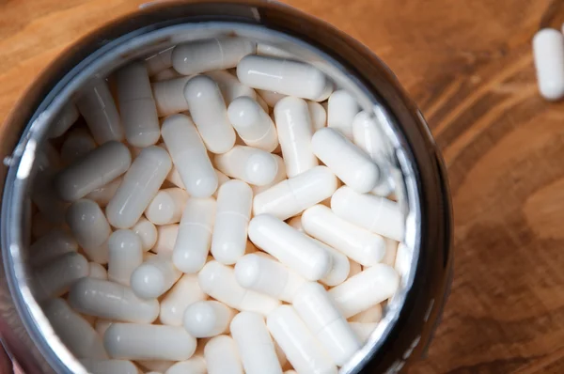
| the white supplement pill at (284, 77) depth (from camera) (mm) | 252 |
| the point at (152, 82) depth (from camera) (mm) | 261 |
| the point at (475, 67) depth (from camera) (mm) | 270 |
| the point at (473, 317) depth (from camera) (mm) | 264 |
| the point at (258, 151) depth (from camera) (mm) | 257 |
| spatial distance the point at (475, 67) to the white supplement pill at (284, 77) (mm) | 50 |
